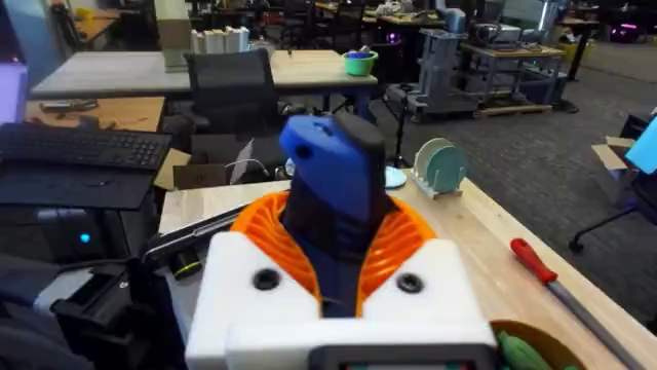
> How far back from the lens is point (340, 85)?
About 2.39 m.
> is point (550, 136) behind point (186, 289) depth-wise
(Y/N)
Y.
> Could you work out the distance between point (186, 289) and point (496, 77)?
About 5.16 m.
